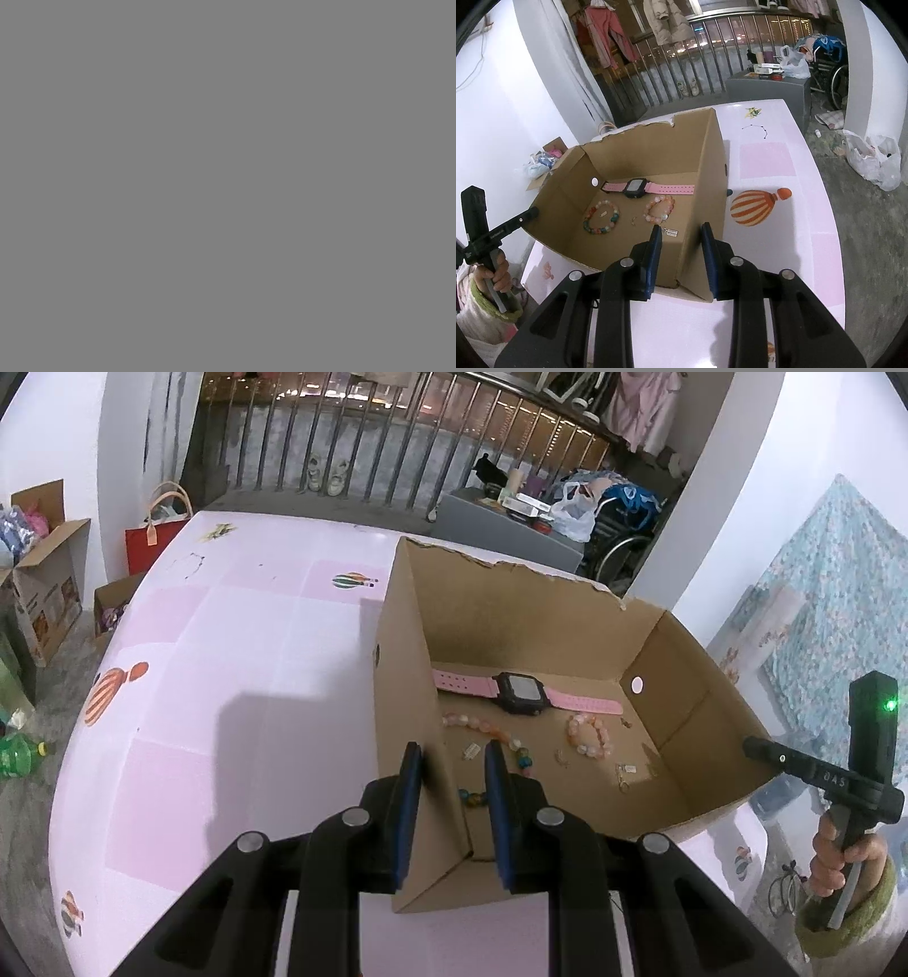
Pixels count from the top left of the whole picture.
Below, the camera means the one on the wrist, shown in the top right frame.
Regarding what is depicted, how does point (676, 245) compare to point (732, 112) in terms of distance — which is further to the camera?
point (732, 112)

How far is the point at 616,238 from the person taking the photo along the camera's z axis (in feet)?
0.860

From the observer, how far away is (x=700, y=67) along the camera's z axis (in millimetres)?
1765

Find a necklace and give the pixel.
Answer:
(755, 131)

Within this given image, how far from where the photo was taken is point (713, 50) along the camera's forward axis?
1551 mm

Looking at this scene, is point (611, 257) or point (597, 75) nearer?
point (611, 257)

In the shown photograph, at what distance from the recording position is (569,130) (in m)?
1.089

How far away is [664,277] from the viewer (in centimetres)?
19.4

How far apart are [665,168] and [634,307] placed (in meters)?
0.234

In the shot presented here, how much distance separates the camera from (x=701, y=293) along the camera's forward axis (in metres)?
0.116

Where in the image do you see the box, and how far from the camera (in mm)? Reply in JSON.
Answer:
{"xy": [705, 175], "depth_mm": 145}

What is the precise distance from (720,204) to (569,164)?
11.87 inches

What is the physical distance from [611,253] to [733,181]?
8.80 inches

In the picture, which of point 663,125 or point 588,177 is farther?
point 588,177

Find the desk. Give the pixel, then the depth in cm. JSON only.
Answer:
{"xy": [781, 240], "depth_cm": 17.8}

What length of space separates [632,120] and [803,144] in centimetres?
206.9

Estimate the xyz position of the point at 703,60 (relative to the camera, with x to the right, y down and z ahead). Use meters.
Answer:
(0.290, -1.546, 1.682)

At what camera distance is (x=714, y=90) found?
194.7 centimetres

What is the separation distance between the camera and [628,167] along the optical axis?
337 millimetres

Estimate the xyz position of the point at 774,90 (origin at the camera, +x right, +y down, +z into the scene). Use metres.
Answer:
(0.544, -0.565, 0.780)
